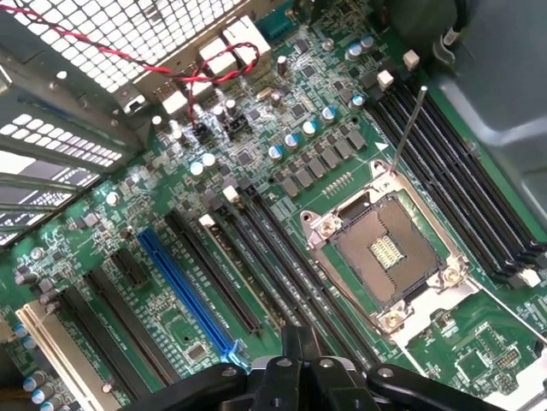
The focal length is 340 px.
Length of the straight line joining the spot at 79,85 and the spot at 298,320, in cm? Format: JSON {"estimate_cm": 17.5}
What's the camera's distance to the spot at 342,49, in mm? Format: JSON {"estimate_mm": 219}
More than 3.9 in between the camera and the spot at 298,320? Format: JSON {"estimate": true}
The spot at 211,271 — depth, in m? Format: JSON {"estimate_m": 0.204}
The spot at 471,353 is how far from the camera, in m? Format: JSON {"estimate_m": 0.215}
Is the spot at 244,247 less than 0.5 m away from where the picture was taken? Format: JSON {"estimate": true}
